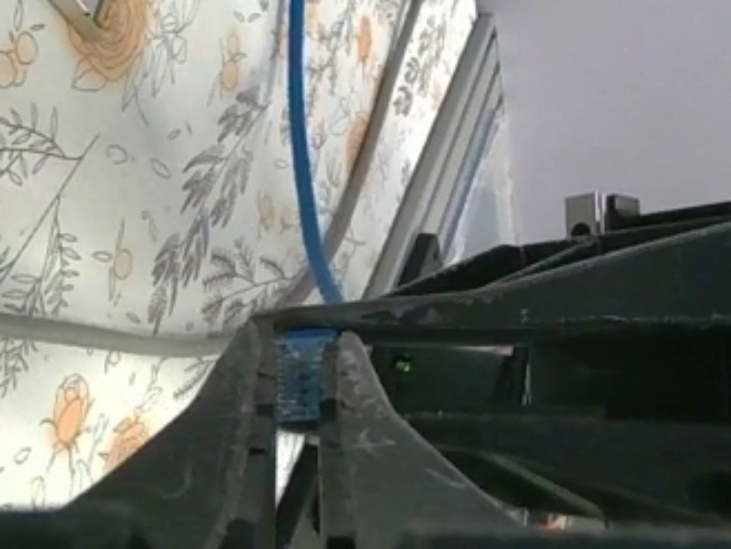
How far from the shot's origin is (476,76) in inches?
26.45

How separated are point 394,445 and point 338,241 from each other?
0.36 m

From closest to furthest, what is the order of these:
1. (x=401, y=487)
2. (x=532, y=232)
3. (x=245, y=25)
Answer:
(x=401, y=487) < (x=245, y=25) < (x=532, y=232)

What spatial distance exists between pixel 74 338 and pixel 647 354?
0.16 meters

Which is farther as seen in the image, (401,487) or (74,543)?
(401,487)

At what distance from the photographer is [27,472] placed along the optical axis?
255mm

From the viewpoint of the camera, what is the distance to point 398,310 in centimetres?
17.4

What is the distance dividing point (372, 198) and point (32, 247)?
0.27 metres

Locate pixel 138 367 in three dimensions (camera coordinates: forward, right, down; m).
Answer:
(0.303, -0.073, 0.030)

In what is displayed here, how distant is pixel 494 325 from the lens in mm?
173

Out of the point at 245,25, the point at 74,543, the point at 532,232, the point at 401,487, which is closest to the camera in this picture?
the point at 74,543

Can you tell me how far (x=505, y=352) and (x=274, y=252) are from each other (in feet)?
0.71

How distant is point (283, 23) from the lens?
1.238ft

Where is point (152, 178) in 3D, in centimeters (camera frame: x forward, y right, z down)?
(29.9, -6.8, -3.0)

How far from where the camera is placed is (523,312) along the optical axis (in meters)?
0.17

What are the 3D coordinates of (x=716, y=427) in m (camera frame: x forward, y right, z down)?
(0.166, 0.059, 0.026)

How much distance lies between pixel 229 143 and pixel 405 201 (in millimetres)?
228

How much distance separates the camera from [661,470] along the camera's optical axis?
0.546 ft

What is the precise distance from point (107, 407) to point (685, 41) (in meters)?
0.54

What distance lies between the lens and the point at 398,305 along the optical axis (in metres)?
0.17

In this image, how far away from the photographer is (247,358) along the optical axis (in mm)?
125
